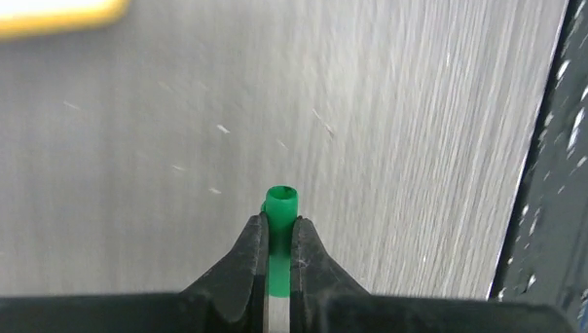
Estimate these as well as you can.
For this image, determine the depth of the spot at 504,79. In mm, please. About 232 millimetres.
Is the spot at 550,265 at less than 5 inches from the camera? No.
